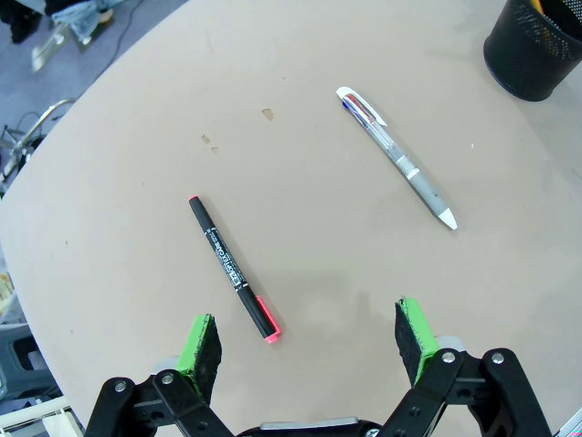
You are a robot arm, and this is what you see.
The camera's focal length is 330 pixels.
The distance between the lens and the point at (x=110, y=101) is 30.4 cm.
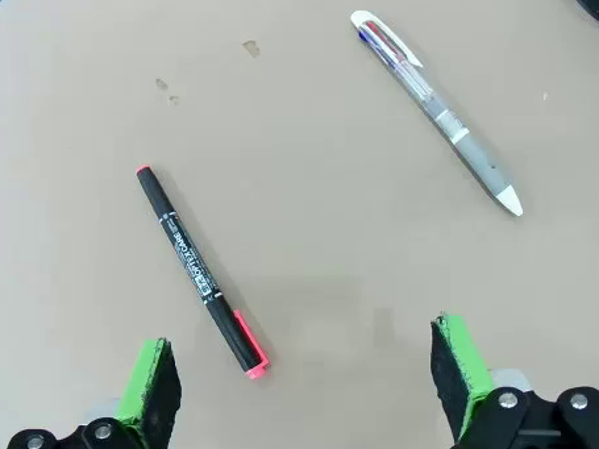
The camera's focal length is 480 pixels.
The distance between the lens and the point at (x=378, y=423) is 23.8 cm.
